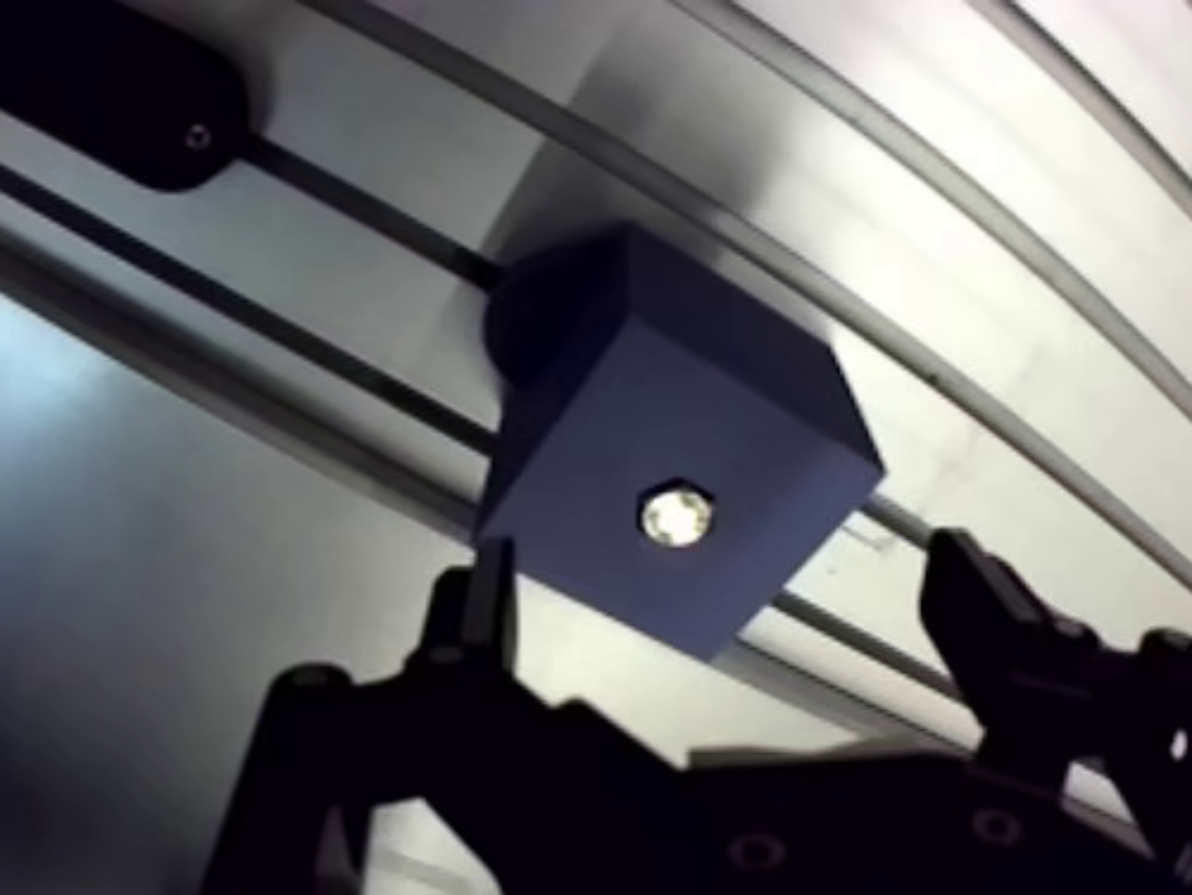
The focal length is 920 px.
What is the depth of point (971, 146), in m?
0.23
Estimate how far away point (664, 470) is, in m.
0.21
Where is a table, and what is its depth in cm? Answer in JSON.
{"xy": [1131, 286], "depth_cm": 24.8}
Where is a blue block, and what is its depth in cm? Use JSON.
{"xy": [607, 393], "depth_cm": 20.3}
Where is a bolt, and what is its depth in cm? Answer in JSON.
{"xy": [674, 512], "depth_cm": 21.7}
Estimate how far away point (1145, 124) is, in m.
0.22
